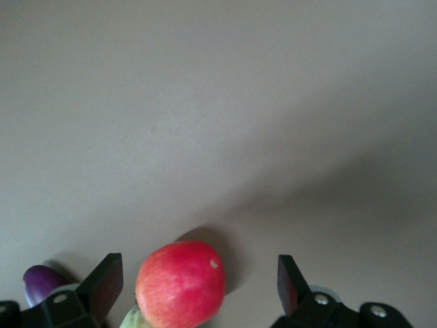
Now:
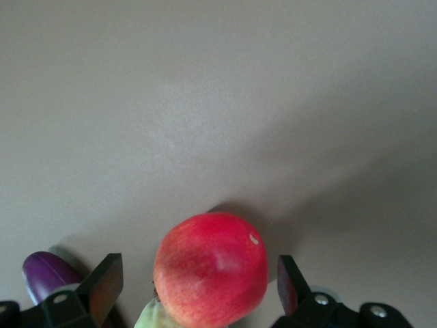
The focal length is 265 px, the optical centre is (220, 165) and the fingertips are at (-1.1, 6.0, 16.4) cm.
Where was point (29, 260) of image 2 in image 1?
[27, 272]
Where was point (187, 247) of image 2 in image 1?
[162, 271]
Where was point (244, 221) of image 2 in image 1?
[208, 249]
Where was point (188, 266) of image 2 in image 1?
[162, 286]
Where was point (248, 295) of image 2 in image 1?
[207, 308]
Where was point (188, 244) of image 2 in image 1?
[162, 269]
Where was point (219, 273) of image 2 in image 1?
[184, 291]
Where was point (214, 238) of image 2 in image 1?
[182, 264]
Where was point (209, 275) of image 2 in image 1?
[178, 293]
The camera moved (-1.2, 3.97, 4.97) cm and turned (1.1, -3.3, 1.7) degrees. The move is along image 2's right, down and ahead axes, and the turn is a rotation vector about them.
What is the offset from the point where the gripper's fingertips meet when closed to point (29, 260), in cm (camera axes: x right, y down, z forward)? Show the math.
Match in image 1: (27, 272)
Lens distortion: small
With the camera's turn undone = (27, 272) rotated by (-1.1, 3.3, -1.7) degrees = (51, 279)
Disparity in x = 51 - 29 = 22 px
Pixels from centre = 51 - 220 = -169 px
Depth = (focal length × move right - pixels from centre × move ahead) / disparity = (265 × (-1.2) - (-169) × 4.97) / 22 = (-318 - (-839.93)) / 22 = 521.93 / 22 = 23.7 cm
Right of the camera ≈ -17.3 cm
Down from the camera ≈ 8.6 cm
From the fingertips = (right, down, depth) - fingertips = (-17.3, 8.6, 23.7) - (-1.1, 6.0, 16.4) = (-16.2, 2.6, 7.3) cm
If I closed now, would that point be between the fingertips? no
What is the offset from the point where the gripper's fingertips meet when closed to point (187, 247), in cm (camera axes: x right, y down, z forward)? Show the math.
Match in image 1: (162, 271)
Lens distortion: small
With the camera's turn undone = (162, 271) rotated by (-1.1, 3.3, -1.7) degrees = (181, 277)
Disparity in y = 277 - 247 = 30 px
Pixels from centre = 277 - 165 = 112 px
Depth = (focal length × move down - pixels from centre × move ahead) / disparity = (265 × 3.97 - 112 × 4.97) / 30 = (1052.05 - 556.64) / 30 = 495.41 / 30 = 16.5 cm
Right of the camera = (x - centre x) × depth / focal length = (187 - 220) × 16.5 / 265 = -2.1 cm
Down from the camera = (y - centre y) × depth / focal length = (247 - 165) × 16.5 / 265 = 5.1 cm
From the fingertips = (right, down, depth) - fingertips = (-2.1, 5.1, 16.5) - (-1.1, 6.0, 16.4) = (-1.0, -0.9, 0.1) cm
If I closed now, would that point be between the fingertips? yes
